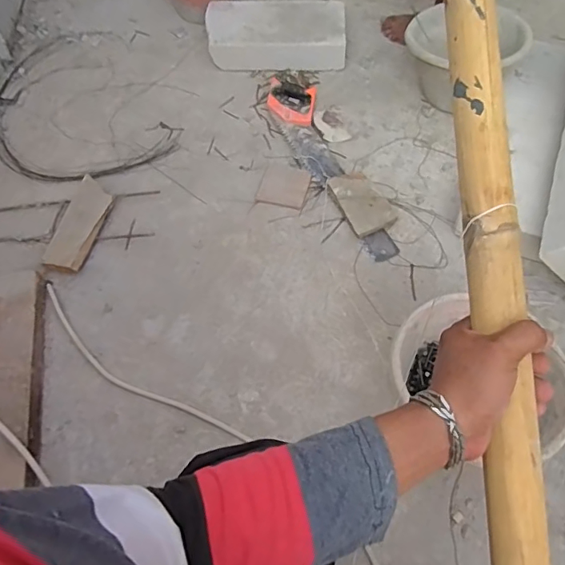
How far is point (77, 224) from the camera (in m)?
0.97
